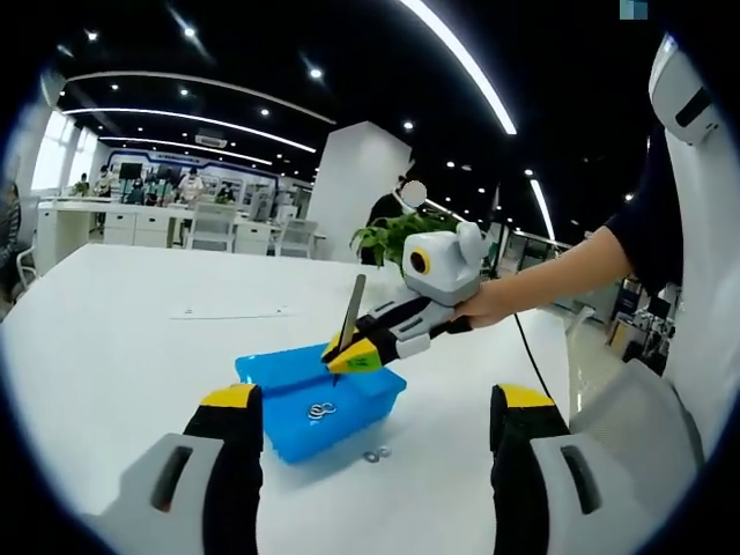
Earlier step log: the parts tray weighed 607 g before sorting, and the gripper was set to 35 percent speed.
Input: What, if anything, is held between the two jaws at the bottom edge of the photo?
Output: Nothing
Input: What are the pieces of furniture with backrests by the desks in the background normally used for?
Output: They are normally used for sitting on.
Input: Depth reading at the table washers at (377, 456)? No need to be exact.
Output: 20 cm
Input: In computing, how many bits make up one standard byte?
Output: One standard byte is made up of eight bits.
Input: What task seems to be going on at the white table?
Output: Someone seems to be using a hand-held gripper to move small metal rings into or out of a blue bin.
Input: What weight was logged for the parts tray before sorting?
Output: The parts tray's logged weight was 607 g.
